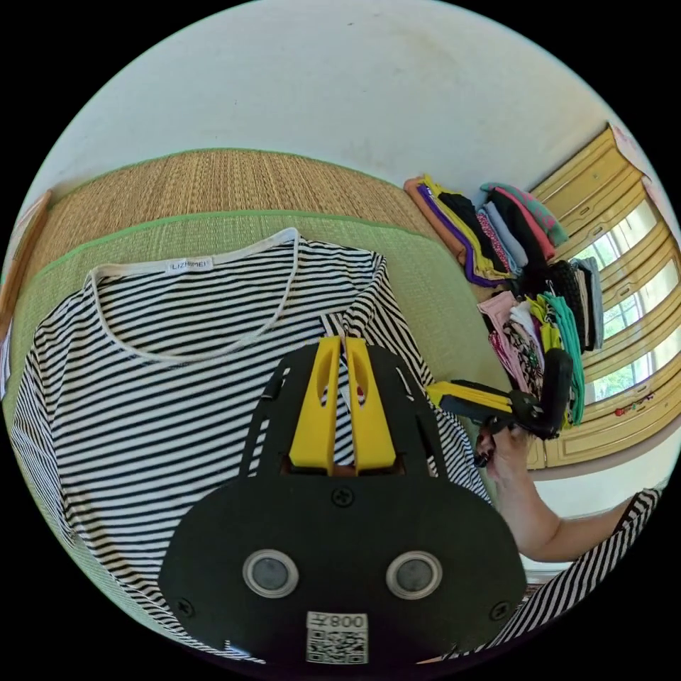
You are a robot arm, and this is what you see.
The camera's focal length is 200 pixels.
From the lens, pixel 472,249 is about 48 centimeters away.
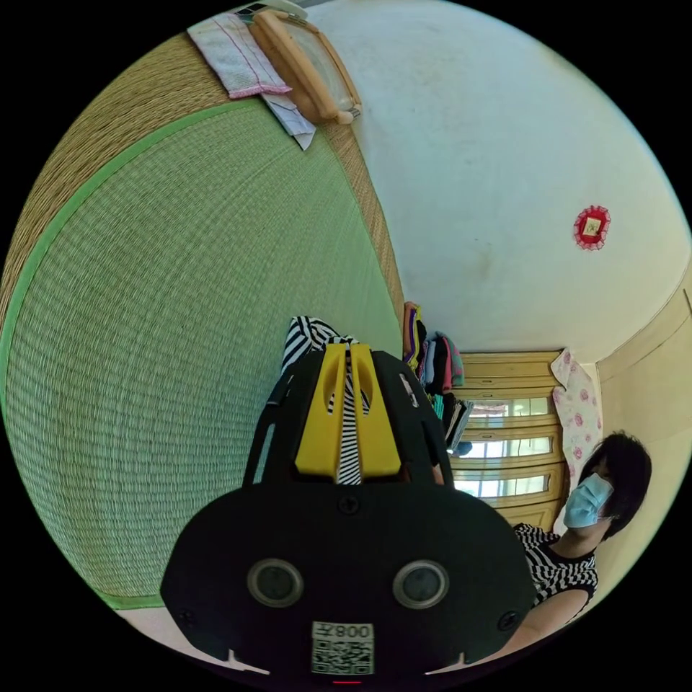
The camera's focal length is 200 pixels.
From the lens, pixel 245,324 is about 18 centimeters away.
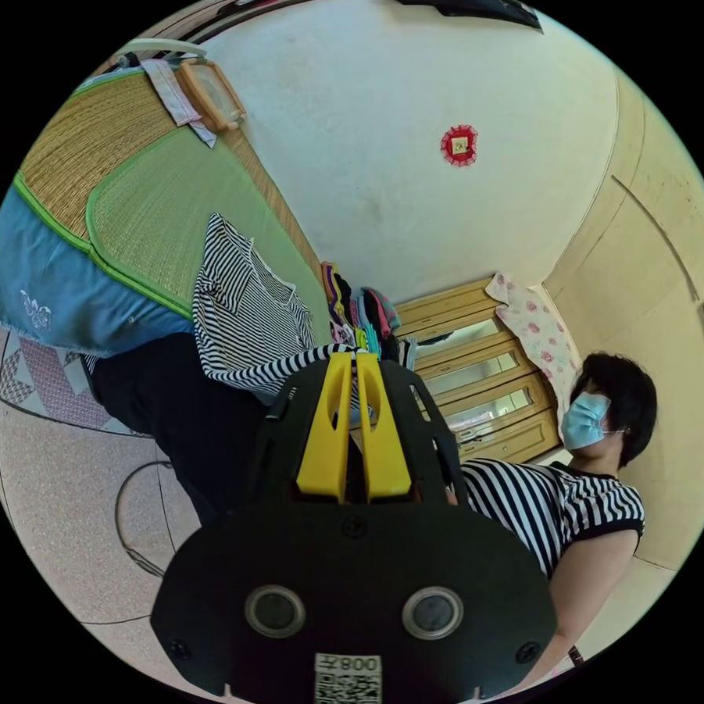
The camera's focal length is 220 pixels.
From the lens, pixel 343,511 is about 5 centimeters away.
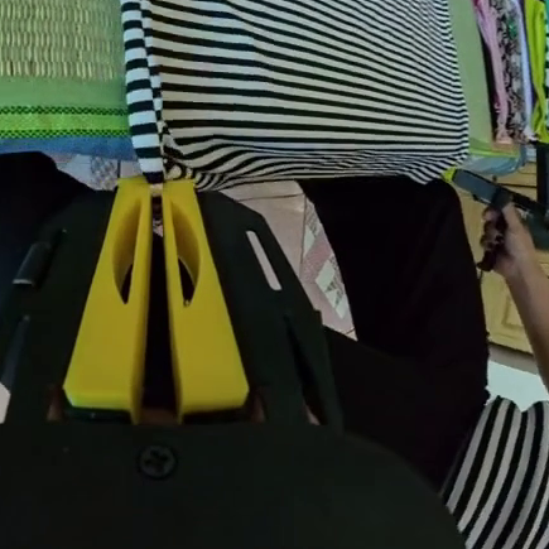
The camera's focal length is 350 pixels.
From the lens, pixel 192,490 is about 5 centimeters away.
